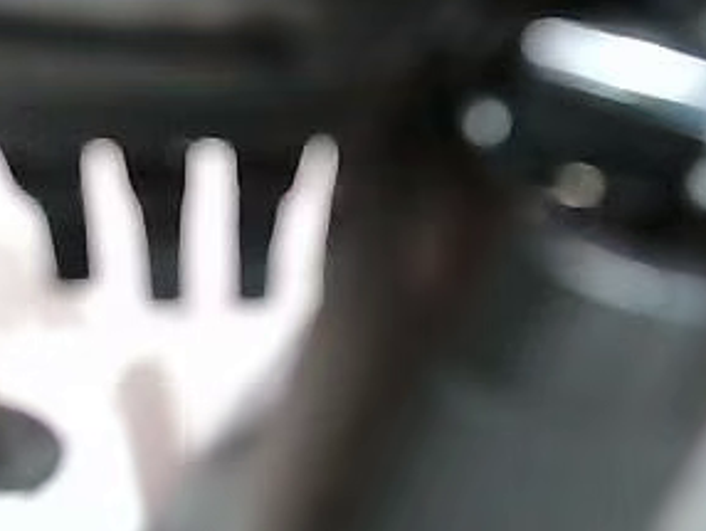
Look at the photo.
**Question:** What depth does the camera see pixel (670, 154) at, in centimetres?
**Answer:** ~4.8 cm

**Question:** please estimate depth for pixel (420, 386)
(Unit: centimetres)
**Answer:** ~5.0 cm

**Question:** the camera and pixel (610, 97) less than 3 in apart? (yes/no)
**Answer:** yes

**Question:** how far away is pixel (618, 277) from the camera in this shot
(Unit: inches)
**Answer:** ~1.7 in

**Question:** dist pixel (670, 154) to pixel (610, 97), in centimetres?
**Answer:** ~0.5 cm

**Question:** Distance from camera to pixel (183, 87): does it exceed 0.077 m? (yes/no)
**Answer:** no

